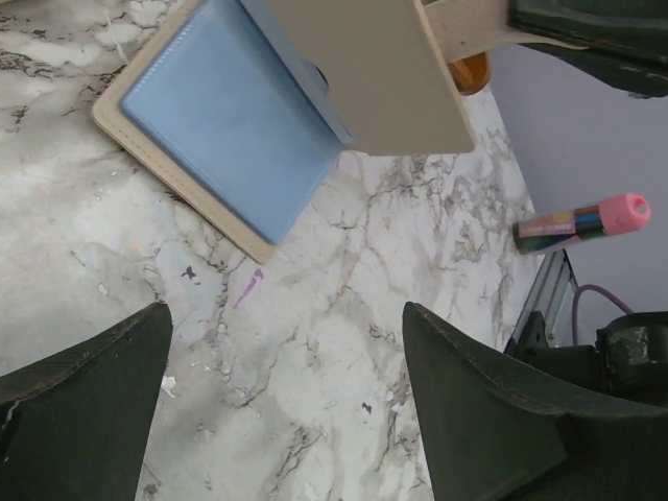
Roughly how far is pixel (307, 86) from pixel (123, 469) in the actual scene? Report lengths in inches. -> 6.9 inches
Based on this photo, what's the distance between pixel (660, 199) and pixel (414, 416)? Report lengths in inches. -> 21.1 inches
If you measured from the camera, how much farther would pixel (660, 199) be than pixel (414, 416)? Report lengths in inches. -> 12.9 inches
Find the real distance, not the image one, between pixel (85, 46) and pixel (101, 198). Report lengths in inches. -> 2.5 inches
depth of pixel (307, 86) relative to pixel (85, 46), how much more
Report lengths in inches. -> 1.6 inches
Pixel (123, 469) or pixel (101, 198): which one is nearer the camera? -> pixel (123, 469)
